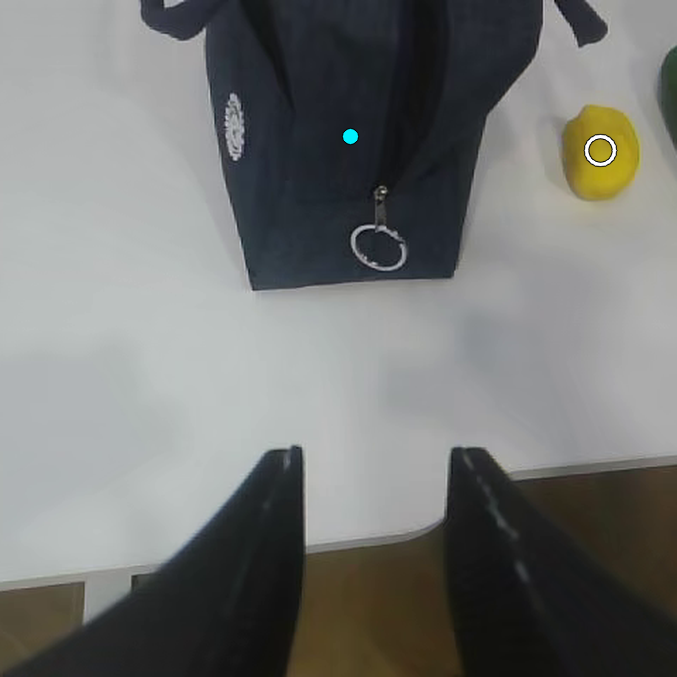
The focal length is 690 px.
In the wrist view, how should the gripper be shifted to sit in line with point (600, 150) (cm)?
right: 14.7 and up: 1.4
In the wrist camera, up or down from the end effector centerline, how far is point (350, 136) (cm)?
up: 3.9
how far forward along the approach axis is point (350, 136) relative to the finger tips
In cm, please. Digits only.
22.1
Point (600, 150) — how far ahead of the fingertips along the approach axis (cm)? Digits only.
35.9
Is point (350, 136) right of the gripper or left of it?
left
